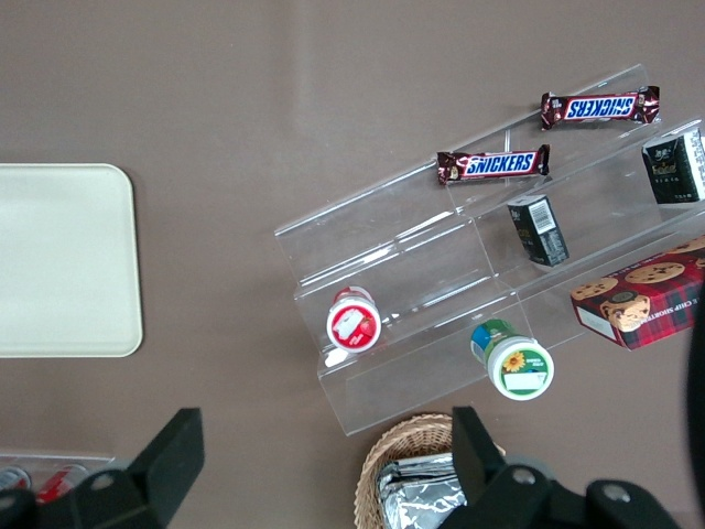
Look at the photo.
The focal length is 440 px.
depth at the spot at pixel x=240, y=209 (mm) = 578
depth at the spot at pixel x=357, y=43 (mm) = 550
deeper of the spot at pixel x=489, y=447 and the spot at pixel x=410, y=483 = spot at pixel x=410, y=483
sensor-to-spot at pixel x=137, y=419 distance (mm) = 618
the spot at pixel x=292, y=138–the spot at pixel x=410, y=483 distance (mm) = 461
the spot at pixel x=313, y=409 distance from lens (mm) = 616
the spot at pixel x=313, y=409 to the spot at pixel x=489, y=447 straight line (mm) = 536
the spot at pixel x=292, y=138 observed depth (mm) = 567
